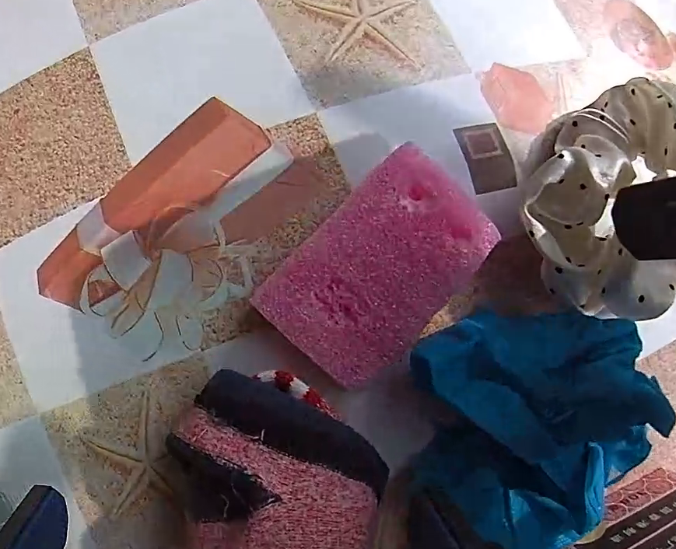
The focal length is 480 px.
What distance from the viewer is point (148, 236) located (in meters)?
0.15

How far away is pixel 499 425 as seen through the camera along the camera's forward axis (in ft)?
0.40

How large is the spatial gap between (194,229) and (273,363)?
0.05 m

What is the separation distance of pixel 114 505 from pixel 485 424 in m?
0.13

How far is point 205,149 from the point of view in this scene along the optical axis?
0.16m

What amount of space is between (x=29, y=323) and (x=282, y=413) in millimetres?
99

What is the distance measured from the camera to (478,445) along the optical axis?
14.9 cm

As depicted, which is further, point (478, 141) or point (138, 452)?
point (478, 141)

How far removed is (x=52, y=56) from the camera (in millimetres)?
151

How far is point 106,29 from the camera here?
15.4cm

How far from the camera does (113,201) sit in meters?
0.15

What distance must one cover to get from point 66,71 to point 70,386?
0.12 meters

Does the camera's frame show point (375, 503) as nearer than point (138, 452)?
Yes

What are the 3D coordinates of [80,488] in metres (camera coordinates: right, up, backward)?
(-0.092, -0.076, -0.142)

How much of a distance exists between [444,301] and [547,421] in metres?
0.05

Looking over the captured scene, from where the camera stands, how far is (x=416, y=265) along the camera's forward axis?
14.1 centimetres

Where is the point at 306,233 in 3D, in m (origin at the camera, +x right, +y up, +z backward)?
(-0.010, 0.014, -0.158)

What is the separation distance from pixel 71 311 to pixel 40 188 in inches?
1.89

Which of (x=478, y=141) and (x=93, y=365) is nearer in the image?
(x=93, y=365)

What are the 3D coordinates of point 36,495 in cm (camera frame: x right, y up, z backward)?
(-6.7, -4.9, -8.3)

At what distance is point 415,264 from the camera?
0.14 meters
